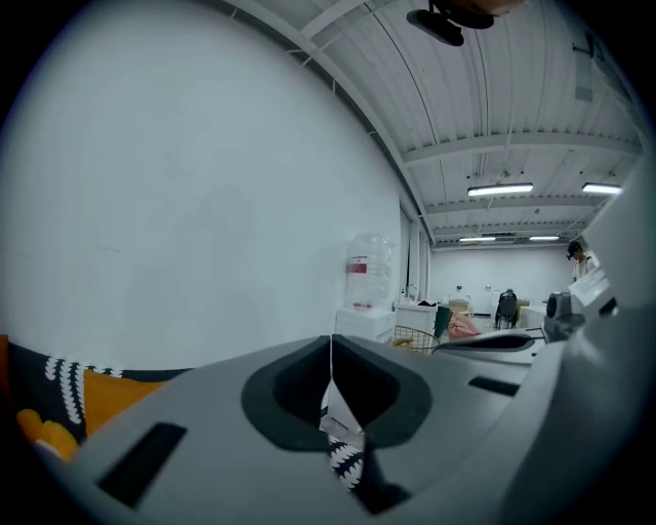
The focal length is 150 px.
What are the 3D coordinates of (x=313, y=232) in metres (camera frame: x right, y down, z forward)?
(-0.082, -0.163, 0.845)

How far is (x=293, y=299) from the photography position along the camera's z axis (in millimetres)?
744

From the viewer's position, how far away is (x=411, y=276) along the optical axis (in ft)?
11.09

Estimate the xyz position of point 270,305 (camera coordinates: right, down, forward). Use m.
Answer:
(-0.256, 0.192, 0.648)

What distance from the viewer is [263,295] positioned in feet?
2.06

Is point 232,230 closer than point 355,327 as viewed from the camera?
Yes

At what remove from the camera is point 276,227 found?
672 mm

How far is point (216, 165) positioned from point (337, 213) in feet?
2.42

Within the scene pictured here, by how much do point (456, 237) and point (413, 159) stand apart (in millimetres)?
4565

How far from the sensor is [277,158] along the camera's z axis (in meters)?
0.65

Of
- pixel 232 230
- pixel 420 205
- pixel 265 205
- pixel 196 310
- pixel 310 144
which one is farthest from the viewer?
pixel 420 205

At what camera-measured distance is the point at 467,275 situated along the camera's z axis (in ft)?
15.51

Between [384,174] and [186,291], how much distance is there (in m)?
2.11

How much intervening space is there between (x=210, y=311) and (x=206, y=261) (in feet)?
0.58

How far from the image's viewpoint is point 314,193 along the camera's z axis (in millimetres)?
841

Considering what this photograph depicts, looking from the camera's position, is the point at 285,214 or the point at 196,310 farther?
the point at 285,214

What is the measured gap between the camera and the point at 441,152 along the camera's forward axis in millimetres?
1396
